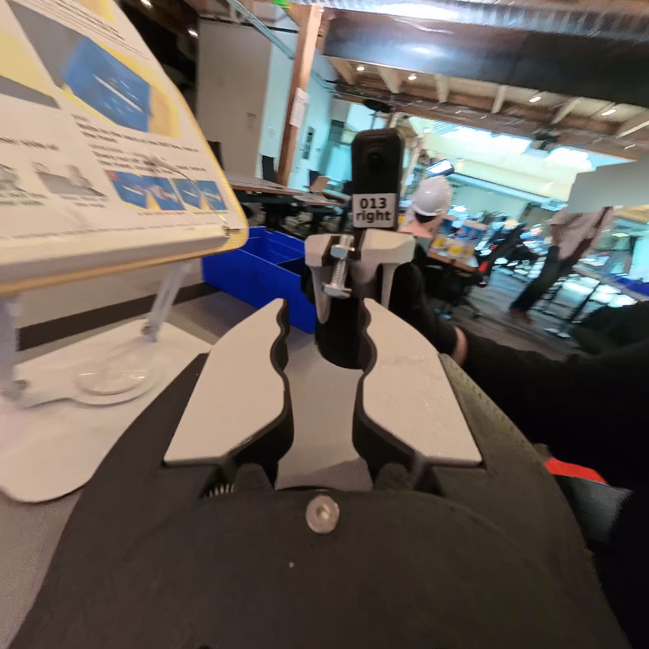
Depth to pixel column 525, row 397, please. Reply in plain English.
Its depth is about 297 mm.
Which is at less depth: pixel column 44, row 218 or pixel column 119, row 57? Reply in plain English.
It's pixel column 44, row 218.
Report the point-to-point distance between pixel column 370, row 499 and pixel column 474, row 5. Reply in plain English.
About 4180 mm, straight-line.
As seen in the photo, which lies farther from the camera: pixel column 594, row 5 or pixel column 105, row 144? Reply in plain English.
Pixel column 594, row 5 is further away.
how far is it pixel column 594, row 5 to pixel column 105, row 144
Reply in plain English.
Straight line: 4022 mm.
